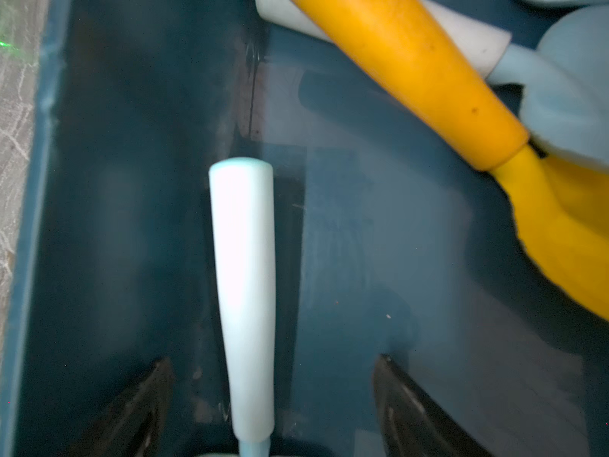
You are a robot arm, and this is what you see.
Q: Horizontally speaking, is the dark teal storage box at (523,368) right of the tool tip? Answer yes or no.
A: yes
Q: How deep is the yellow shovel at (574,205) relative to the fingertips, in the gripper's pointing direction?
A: 0.027 m
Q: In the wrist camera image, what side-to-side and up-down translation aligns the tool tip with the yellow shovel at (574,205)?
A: right by 0.111 m, up by 0.052 m
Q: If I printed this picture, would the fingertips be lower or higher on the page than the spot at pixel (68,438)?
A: higher
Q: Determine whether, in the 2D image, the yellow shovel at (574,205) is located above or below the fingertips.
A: above
